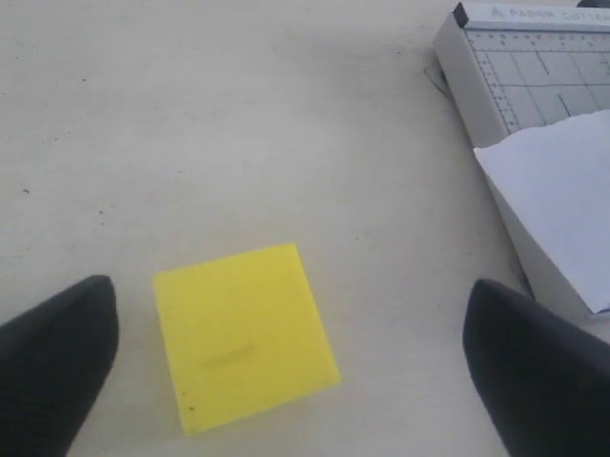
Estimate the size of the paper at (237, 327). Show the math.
True size ≈ 6.0 cm
Edge pixels: (216, 260), (263, 409)
Size in the image = √((263 - 216)² + (409 - 260)²) = 156 px
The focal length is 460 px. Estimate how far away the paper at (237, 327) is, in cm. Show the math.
Distance from the camera = focal length × true size / size in the image = 460 × 6.0 / 156 = 17.7 cm
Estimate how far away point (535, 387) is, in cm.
9.6
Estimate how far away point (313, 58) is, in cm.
33.8
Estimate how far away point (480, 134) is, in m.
0.31
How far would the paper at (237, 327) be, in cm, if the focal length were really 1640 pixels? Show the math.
Distance from the camera = focal length × true size / size in the image = 1640 × 6.0 / 156 = 63.1 cm
